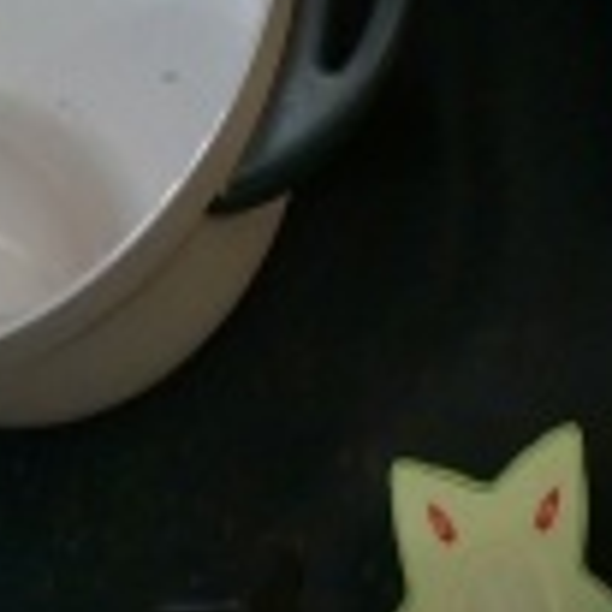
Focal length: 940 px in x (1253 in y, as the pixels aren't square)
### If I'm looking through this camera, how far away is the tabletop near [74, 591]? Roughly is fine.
19 cm

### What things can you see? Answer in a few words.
A pot and a green object with pointed tips, on a dark surface.

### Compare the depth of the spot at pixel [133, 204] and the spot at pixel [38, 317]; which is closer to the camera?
the spot at pixel [38, 317]

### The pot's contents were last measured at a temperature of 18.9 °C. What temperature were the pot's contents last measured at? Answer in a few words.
18.9 °C

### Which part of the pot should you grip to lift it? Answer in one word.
Handle

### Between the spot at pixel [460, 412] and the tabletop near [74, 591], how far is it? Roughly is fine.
8 cm

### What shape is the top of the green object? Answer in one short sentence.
It has two pointed tips, like a pair of animal ears.

